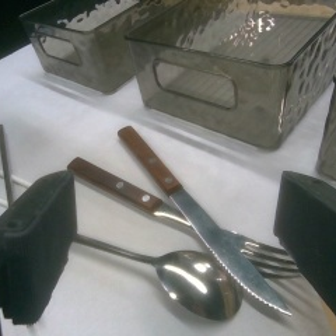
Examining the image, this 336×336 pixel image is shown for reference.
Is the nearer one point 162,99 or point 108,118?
point 162,99

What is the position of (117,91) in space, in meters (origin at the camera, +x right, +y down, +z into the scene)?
(-0.061, -0.091, 0.360)

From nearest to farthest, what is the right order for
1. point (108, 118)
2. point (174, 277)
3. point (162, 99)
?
point (174, 277)
point (162, 99)
point (108, 118)

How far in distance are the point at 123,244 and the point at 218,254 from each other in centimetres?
6.6

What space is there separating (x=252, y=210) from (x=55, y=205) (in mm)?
167

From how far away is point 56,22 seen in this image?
0.420 meters

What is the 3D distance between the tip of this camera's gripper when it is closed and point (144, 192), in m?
0.119

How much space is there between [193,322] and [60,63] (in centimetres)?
34.1

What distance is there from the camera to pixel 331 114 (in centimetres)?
19.4

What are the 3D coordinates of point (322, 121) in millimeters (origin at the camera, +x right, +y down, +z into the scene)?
(132, -40, 269)

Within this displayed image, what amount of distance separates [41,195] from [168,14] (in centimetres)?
28.7

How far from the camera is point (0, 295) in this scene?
6.2 cm

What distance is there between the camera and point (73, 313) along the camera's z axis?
0.602ft

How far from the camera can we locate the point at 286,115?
0.238 meters

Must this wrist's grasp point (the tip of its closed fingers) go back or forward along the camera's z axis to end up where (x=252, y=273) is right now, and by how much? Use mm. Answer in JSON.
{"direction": "forward", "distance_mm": 65}

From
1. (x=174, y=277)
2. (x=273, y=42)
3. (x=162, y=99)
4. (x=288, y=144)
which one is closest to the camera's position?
(x=174, y=277)

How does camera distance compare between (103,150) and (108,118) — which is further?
(108,118)

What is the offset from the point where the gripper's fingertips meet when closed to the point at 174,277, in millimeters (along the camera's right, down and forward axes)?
(2, 59, 68)

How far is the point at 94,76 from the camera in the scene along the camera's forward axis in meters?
0.349

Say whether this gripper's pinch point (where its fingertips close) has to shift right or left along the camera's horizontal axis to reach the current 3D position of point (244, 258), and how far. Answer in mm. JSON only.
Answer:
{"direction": "right", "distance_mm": 44}

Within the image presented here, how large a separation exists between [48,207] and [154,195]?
0.554ft

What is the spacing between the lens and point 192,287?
0.178 m

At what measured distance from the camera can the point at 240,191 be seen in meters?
0.231

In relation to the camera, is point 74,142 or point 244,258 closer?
point 244,258

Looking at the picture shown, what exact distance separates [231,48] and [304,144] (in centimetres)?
18.9

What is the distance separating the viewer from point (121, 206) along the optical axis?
0.778ft

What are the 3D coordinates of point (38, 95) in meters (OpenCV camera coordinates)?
(-0.169, -0.094, 0.386)
